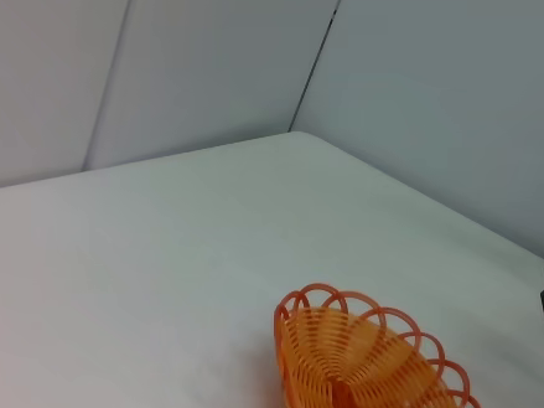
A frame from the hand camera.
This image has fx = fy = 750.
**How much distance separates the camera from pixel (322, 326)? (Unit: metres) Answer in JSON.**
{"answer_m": 0.517}

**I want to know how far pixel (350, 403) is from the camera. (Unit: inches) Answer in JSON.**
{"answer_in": 19.3}

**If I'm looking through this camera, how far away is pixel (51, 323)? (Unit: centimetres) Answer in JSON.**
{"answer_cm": 48.6}

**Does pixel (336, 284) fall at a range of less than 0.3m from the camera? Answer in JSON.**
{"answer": false}

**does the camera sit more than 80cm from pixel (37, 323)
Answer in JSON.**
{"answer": false}

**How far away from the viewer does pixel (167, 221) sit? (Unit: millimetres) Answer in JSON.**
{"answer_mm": 660}

